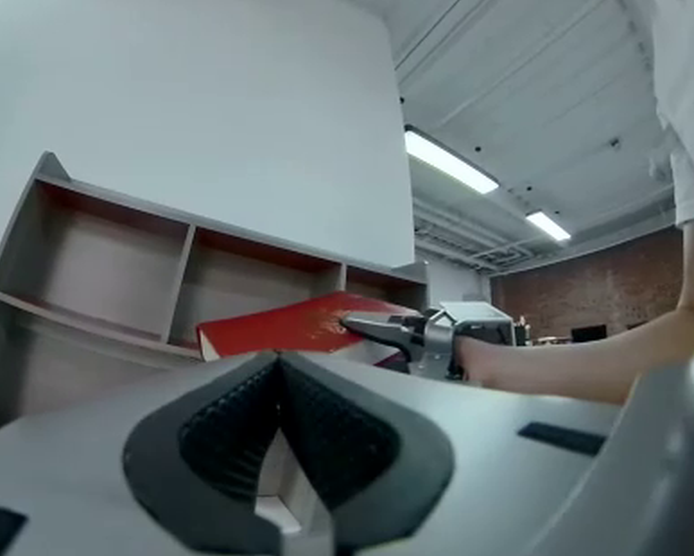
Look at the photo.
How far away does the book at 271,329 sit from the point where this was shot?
about 36.4 cm
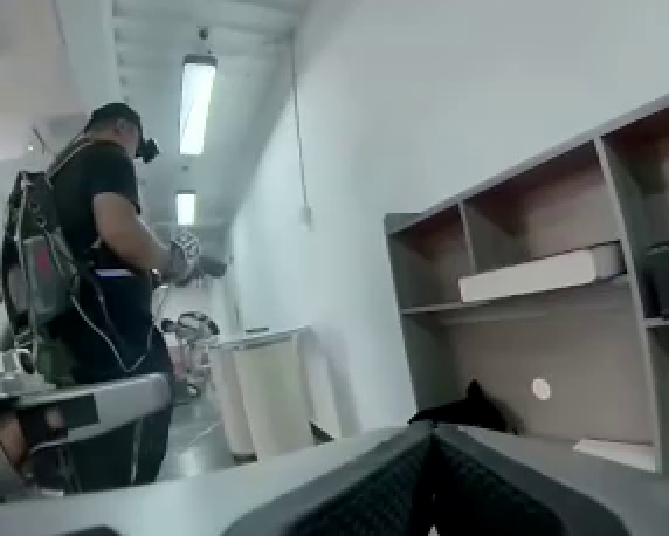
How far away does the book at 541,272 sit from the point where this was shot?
about 45.0 cm
